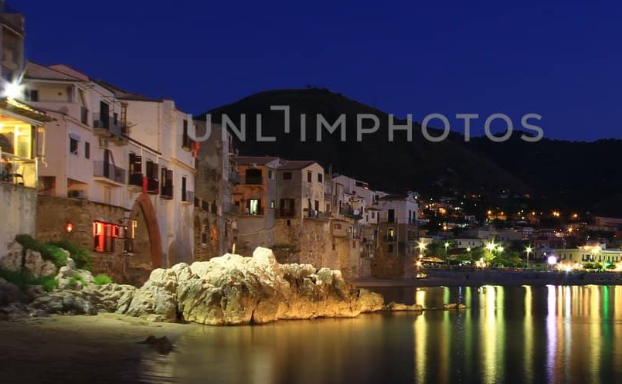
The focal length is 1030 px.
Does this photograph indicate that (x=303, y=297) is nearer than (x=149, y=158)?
Yes

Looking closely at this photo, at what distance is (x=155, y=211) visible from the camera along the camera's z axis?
5194cm

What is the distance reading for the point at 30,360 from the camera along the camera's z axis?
2141 centimetres

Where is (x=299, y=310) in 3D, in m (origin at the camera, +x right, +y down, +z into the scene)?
(-0.46, 4.90, 43.03)

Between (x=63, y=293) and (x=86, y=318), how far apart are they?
75.9 inches

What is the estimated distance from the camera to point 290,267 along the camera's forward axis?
44.6m

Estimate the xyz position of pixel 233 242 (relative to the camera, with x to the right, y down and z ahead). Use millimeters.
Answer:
(-5194, 3361, 70225)

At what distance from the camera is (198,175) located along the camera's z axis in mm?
63084

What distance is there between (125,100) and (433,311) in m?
19.5

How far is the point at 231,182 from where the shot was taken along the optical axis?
6940 centimetres

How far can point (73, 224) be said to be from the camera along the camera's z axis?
131 ft

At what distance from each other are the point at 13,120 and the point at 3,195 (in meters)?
3.45

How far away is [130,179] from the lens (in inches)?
1906

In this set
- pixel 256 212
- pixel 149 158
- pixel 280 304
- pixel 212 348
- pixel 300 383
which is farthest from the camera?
pixel 256 212

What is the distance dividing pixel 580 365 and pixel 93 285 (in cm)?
1673

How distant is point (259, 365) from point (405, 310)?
27260mm

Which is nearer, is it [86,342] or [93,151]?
[86,342]

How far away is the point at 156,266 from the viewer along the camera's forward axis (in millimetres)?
51327

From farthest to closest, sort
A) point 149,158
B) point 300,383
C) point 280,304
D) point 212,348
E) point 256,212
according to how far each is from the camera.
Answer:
point 256,212
point 149,158
point 280,304
point 212,348
point 300,383

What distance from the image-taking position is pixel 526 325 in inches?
1870

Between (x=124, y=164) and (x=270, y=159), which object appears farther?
(x=270, y=159)

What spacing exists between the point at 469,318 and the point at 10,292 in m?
26.6

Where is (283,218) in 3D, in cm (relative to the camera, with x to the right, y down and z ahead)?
(-202, 196, 7819)
